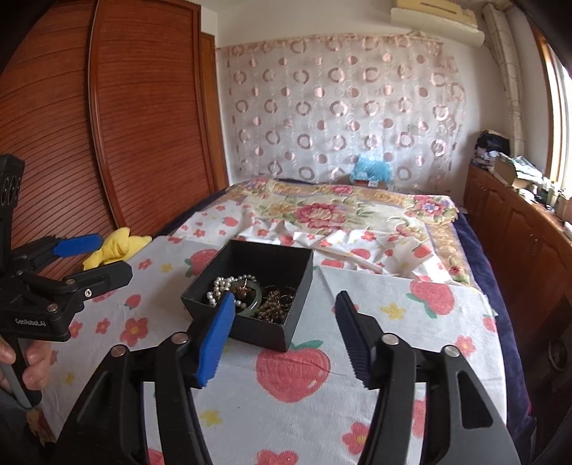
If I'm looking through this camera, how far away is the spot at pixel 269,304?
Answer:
24.7 cm
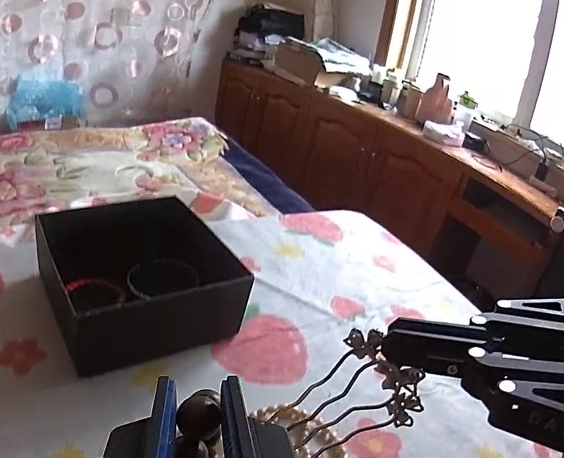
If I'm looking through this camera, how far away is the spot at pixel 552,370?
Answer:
14.8 cm
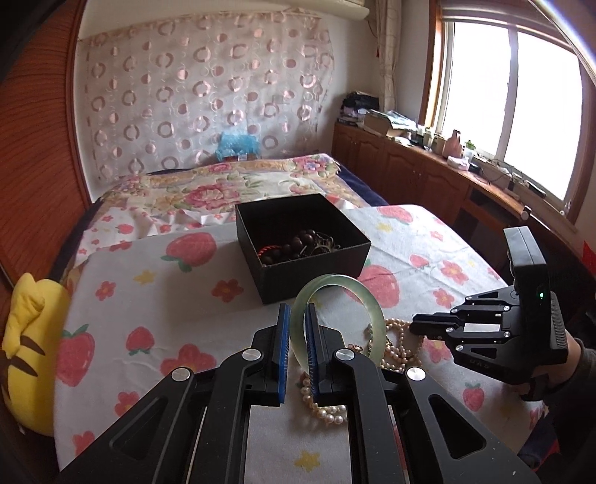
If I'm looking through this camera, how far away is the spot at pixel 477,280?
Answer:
29.5 cm
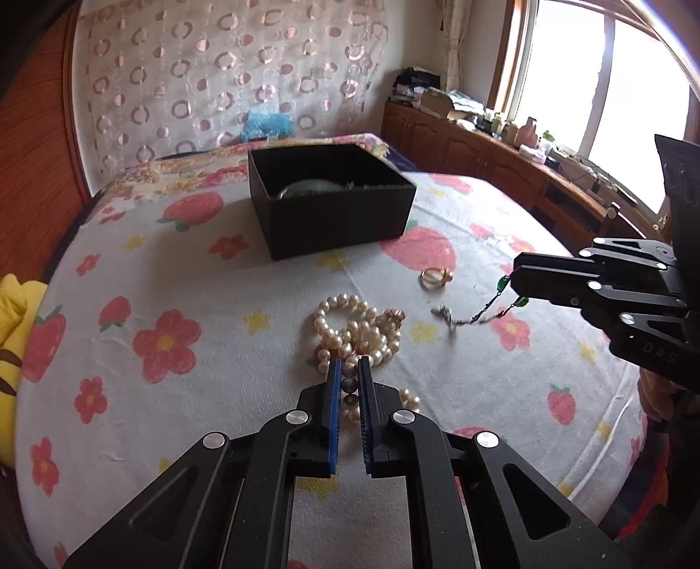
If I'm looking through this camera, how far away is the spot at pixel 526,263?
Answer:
12.9 cm
